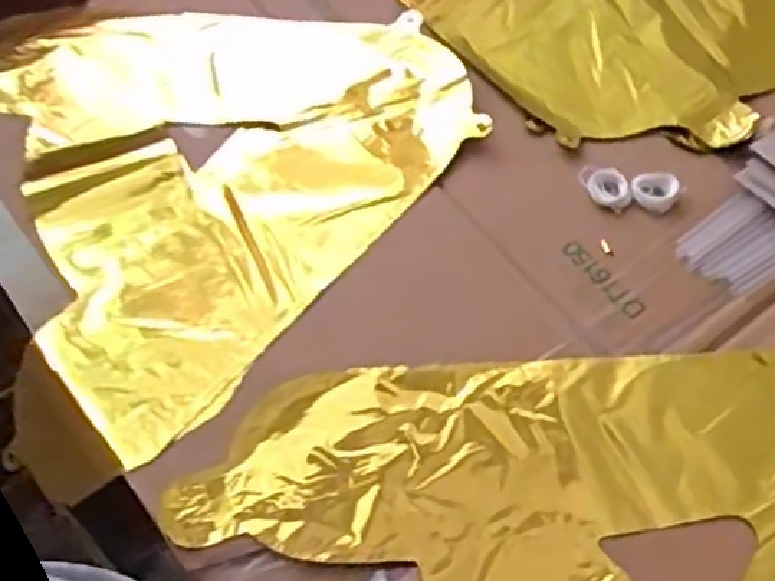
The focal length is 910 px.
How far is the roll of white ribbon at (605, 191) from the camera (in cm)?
57.0
